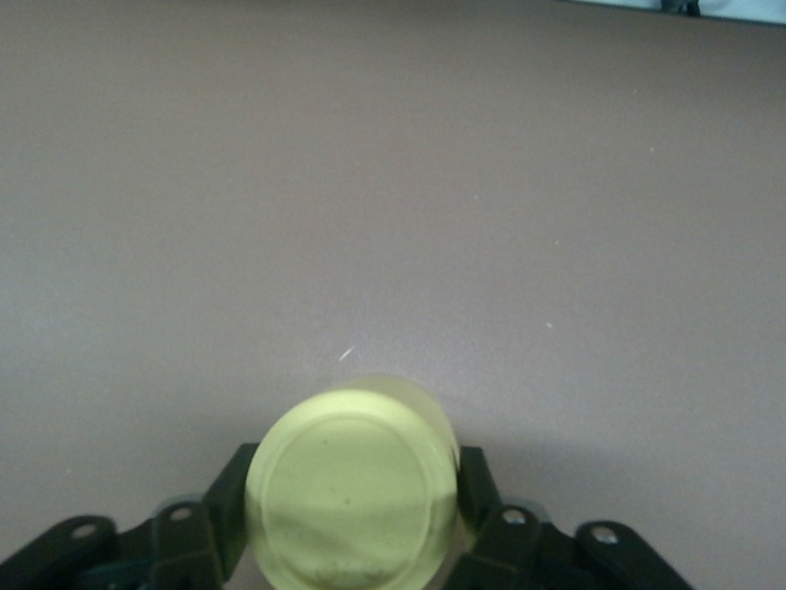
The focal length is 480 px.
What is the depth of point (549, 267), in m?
0.219
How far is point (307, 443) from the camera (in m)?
0.125
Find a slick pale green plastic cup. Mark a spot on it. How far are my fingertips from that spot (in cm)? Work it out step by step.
Where the fingertips would meet: pixel (364, 470), depth ≈ 16.4 cm
Slick pale green plastic cup: pixel (350, 482), depth ≈ 12.3 cm
Forward = object depth − fingertip depth = 12.3 − 16.4 = -4.1 cm
Right of the fingertips ≈ -0.1 cm
Down from the fingertips ≈ -1.2 cm
Distance = √(forward² + right² + down²) = √((-4.1)² + (-0.1)² + (-1.2)²) = 4.3 cm
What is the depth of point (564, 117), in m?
0.239
